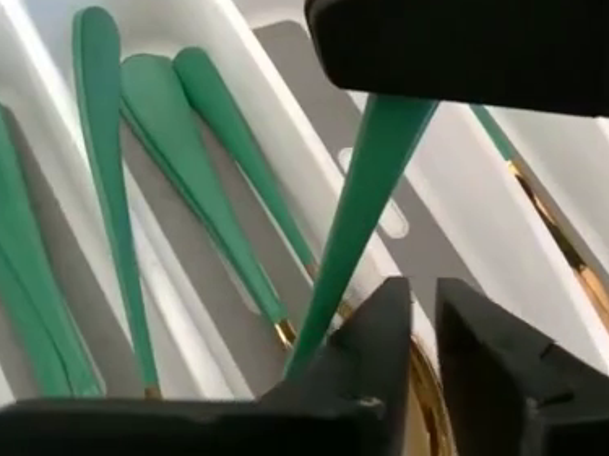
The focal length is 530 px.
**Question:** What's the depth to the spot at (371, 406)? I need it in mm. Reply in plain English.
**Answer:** Approximately 57 millimeters.

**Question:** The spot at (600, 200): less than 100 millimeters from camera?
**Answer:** No.

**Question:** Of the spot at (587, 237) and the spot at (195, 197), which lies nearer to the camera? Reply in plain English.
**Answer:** the spot at (195, 197)

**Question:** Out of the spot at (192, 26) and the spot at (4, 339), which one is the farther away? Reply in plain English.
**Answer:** Probably the spot at (192, 26).

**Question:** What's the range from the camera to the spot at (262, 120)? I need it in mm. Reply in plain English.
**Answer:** Maybe 183 millimeters.

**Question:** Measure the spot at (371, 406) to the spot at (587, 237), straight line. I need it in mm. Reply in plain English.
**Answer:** Estimated: 203 millimeters.

